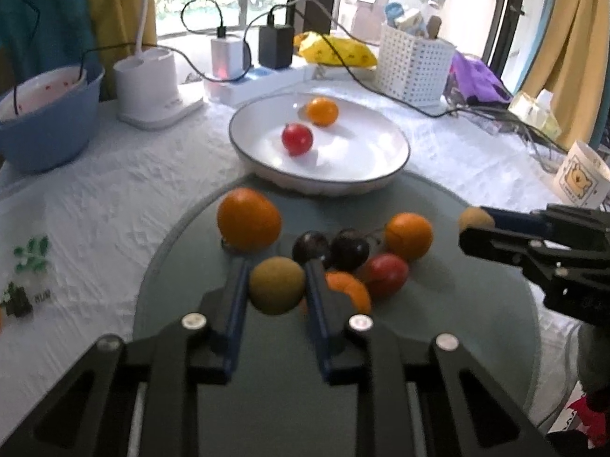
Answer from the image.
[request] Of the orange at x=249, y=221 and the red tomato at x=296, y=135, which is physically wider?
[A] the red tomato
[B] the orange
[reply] B
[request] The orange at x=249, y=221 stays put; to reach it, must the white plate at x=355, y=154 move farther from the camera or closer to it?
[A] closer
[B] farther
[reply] A
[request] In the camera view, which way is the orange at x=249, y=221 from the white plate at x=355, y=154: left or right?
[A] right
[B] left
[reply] B
